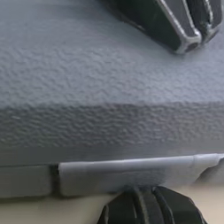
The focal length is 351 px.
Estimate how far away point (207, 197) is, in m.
0.11
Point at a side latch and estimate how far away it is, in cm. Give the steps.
Location: (137, 173)
Opposite edges: (57, 180), (204, 171)
Size in the image = √((204 - 57)² + (180 - 171)²) = 147 px
Actual size ≈ 3.7 cm
Distance from the camera = focal length × actual size / size in the image = 351 × 3.7 / 147 = 8.8 cm
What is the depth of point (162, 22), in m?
0.07
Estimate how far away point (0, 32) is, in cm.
6.6
